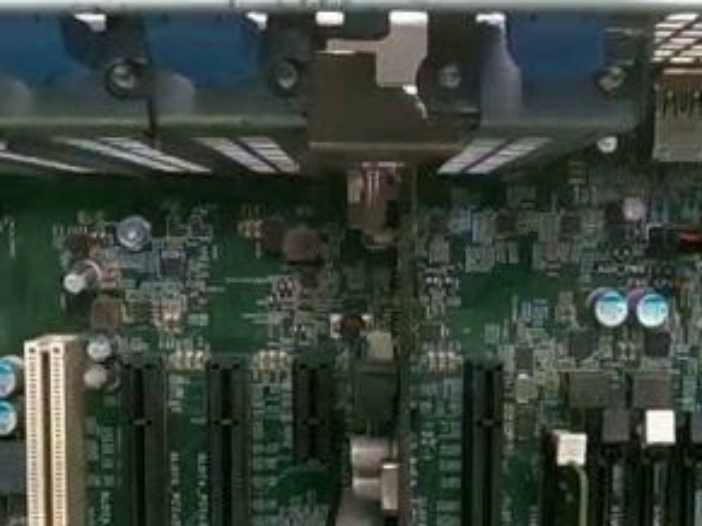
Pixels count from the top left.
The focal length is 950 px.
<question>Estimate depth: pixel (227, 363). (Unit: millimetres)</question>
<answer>225 mm</answer>
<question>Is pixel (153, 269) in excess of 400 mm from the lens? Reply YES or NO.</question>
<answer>NO</answer>
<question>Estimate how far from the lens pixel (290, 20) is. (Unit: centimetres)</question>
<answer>11.9 cm</answer>
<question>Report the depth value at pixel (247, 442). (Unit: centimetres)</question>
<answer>23.1 cm</answer>
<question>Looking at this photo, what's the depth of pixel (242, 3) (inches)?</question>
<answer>3.1 in</answer>
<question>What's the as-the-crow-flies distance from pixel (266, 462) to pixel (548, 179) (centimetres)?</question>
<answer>9.7 cm</answer>
